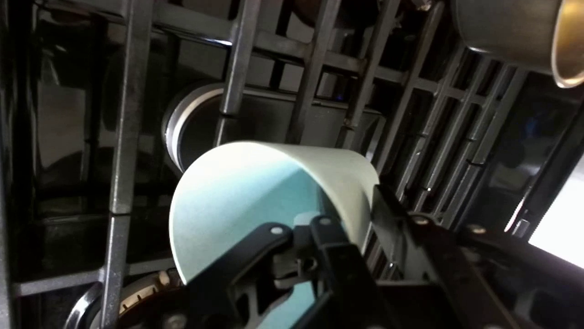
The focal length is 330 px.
Q: how far away is the surface at column 101, row 280 from the camera in this shot
Use mm. Reply in plain English.
A: Measured from the camera, the surface at column 101, row 280 is 186 mm away.
Q: Please give distance of the surface at column 504, row 163 from the surface at column 130, row 82. Use mm. Reply in plain English.
A: In the real scene, the surface at column 504, row 163 and the surface at column 130, row 82 are separated by 434 mm, point to point.
Q: The surface at column 430, row 187 from the surface at column 262, row 227, distance? Use mm. Reply in plain English.
A: From the surface at column 430, row 187 to the surface at column 262, row 227 it is 305 mm.
Q: Based on this photo, what's the distance between the surface at column 101, row 280 and the surface at column 127, row 34? Use mm. Reply in plain English.
A: Straight-line distance, the surface at column 101, row 280 to the surface at column 127, row 34: 133 mm.
Q: How far off is the surface at column 127, row 34 from whoever took this picture? Use mm. Reply in plain English.
A: The depth at the surface at column 127, row 34 is 139 mm.
Q: Tell me the distance from the camera to the surface at column 430, row 187. Use mm. Reply in plain English.
A: The surface at column 430, row 187 appears at a camera distance of 378 mm.
Q: Is the surface at column 130, row 82 farther from the camera than the surface at column 110, row 84? Reply YES or NO.
A: NO
Q: Which has the larger depth value, the surface at column 504, row 163 or the surface at column 262, row 227? Reply in plain English.
A: Of the pair the surface at column 504, row 163 and the surface at column 262, row 227, the one farther out is the surface at column 504, row 163.
